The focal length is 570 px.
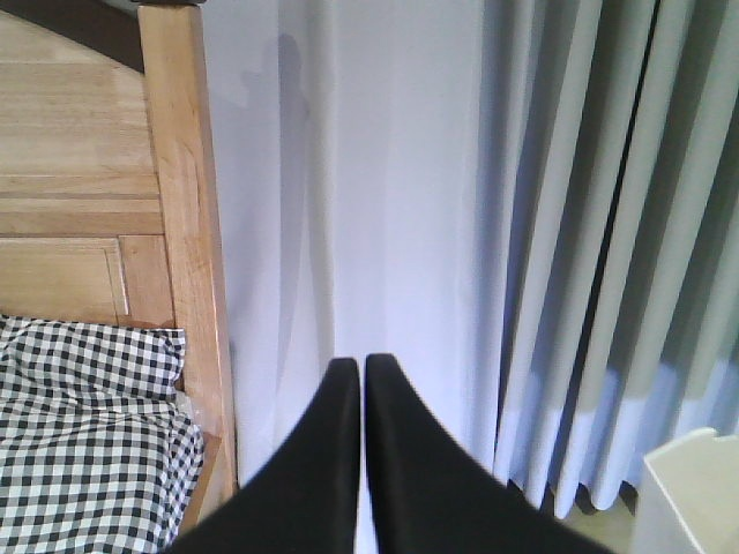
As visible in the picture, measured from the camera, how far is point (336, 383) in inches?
4.08

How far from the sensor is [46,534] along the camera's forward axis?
1.965 ft

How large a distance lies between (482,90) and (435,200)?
0.595ft

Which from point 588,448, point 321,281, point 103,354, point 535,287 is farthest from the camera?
point 588,448

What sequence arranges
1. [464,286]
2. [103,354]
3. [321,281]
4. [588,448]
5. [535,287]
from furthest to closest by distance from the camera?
[588,448]
[535,287]
[464,286]
[321,281]
[103,354]

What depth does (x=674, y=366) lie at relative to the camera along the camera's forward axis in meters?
1.16

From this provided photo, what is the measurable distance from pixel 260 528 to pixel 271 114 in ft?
2.80

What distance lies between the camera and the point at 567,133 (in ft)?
3.11

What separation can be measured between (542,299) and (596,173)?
245mm

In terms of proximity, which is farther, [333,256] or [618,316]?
[618,316]

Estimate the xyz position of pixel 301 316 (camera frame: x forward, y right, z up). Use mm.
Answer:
(946, -92, -107)

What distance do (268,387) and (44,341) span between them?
1.139 feet

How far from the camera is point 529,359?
106.0 centimetres

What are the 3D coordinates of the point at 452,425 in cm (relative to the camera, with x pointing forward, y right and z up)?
(110.1, 18.1, -33.1)

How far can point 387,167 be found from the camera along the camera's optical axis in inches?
34.03

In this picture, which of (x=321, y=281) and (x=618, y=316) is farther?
(x=618, y=316)

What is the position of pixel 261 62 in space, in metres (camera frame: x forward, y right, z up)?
(0.844, -0.141, 0.279)

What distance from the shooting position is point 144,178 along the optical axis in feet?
2.51

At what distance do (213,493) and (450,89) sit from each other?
0.69 meters

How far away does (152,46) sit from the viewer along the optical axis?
689 millimetres

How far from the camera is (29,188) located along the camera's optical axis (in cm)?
76.8

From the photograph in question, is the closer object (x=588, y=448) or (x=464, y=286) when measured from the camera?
(x=464, y=286)

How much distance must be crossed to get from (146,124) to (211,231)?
0.537 ft
